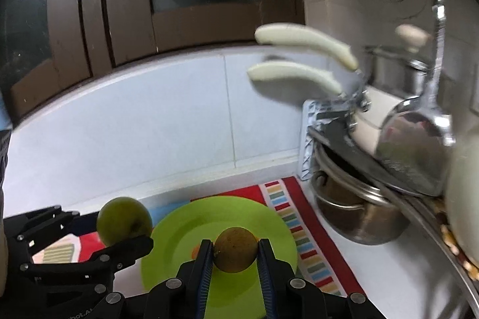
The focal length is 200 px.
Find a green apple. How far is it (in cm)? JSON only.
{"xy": [124, 218], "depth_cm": 14.3}
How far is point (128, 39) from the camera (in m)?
0.23
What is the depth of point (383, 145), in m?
0.19
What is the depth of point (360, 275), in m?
0.23
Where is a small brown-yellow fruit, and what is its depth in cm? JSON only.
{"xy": [236, 245], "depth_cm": 10.4}
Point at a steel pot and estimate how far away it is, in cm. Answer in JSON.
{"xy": [354, 206], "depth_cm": 21.5}
